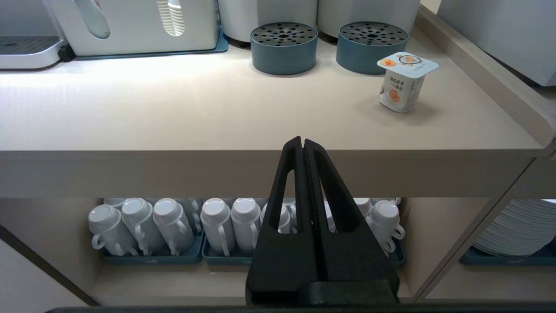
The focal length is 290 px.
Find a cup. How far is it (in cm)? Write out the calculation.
Position in the image: (404, 83)
Endpoints: (383, 105), (413, 55)
Size in the image = sqrt((413 - 383)**2 + (105 - 55)**2) = 58 px
True size ~ 7.8 cm
Depth = focal length * true size / size in the image = 290 * 7.8 / 58 = 39.0 cm
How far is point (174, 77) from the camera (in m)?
0.50
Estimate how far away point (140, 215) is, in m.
0.69
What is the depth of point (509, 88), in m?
0.40
